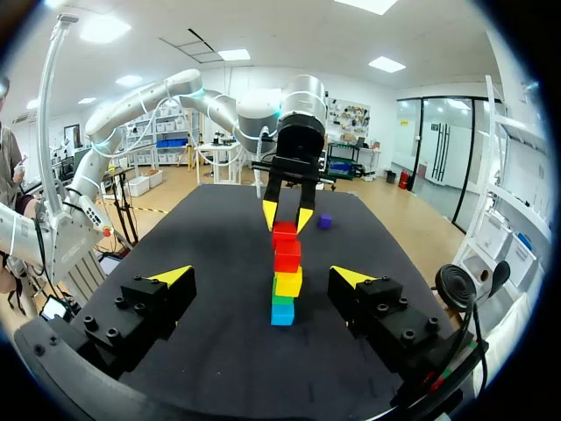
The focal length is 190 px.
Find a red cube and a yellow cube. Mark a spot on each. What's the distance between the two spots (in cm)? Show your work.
Red cube: pixel (289, 250), depth ≈ 21.5 cm
Yellow cube: pixel (289, 282), depth ≈ 20.8 cm
Gap in the image plane ≈ 3.9 cm
Depth gap = 21.5 - 20.8 = 0.7 cm
Total distance = √(gap in the image plane² + depth gap²) = √(3.9² + 0.7²) = 4.0 cm
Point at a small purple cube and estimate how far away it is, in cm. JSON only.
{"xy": [324, 223], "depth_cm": 48.5}
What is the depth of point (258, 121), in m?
0.380
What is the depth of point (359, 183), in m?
3.632
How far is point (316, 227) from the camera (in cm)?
49.5
